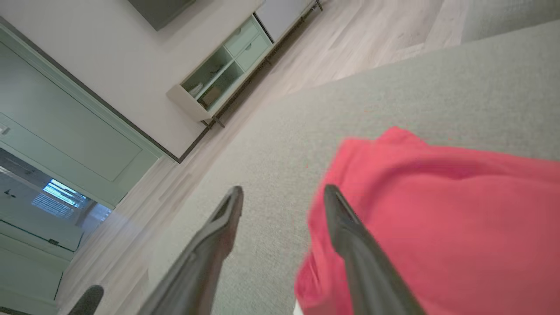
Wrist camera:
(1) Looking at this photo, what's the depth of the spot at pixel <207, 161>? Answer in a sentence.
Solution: That's 1669 mm.
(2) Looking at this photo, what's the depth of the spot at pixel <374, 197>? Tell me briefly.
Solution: 137 mm.
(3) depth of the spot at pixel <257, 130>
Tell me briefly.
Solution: Somewhere near 432 mm.
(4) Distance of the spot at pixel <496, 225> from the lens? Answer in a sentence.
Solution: I'd estimate 90 mm.
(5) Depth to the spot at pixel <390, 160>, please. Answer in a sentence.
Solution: That's 139 mm.
